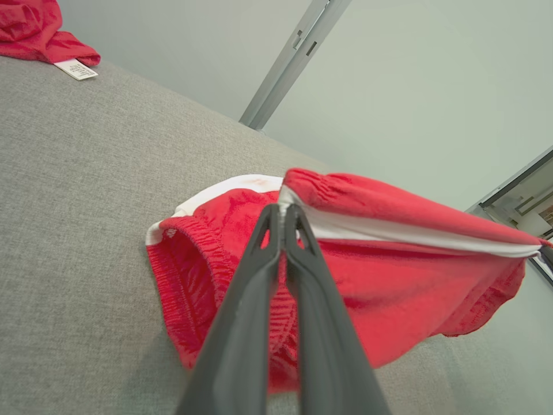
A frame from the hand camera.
does pixel (363, 95) exceed 300 millimetres in distance from the camera
Return JSON.

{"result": true}

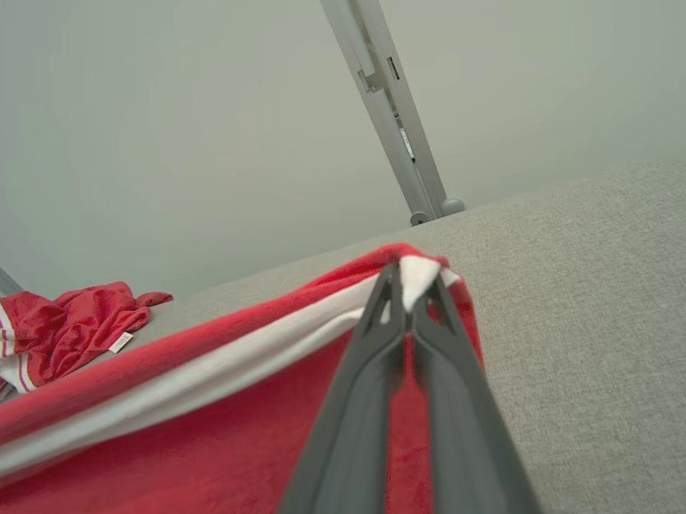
does pixel (505, 147) exceed 480 millimetres in distance from the camera
Return JSON.

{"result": true}

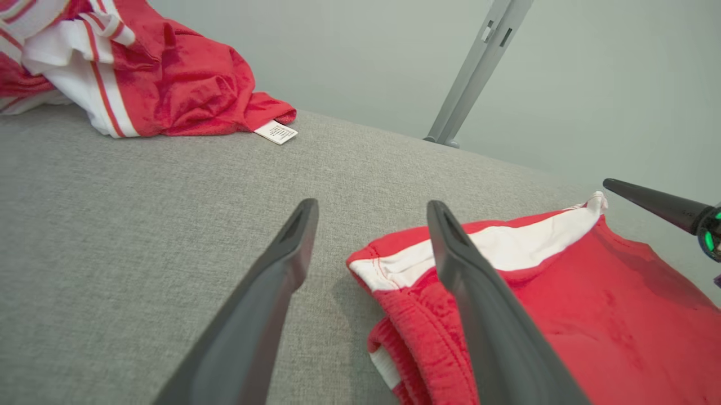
does pixel (388, 391) exceed 72 millimetres in distance from the camera
Return JSON.

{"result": true}

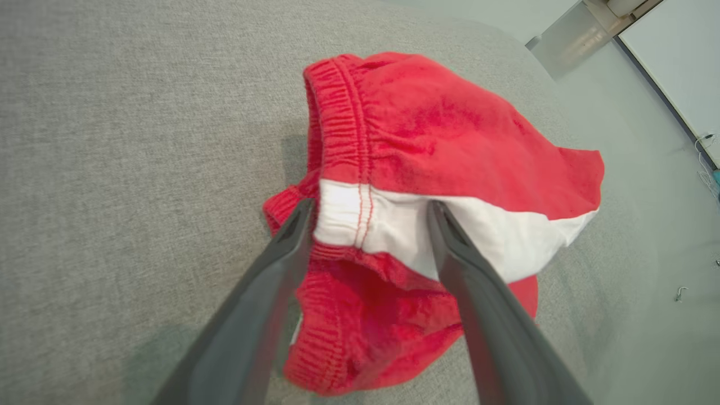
does pixel (268, 153) exceed 66 millimetres in distance from the camera
Return JSON.

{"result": true}

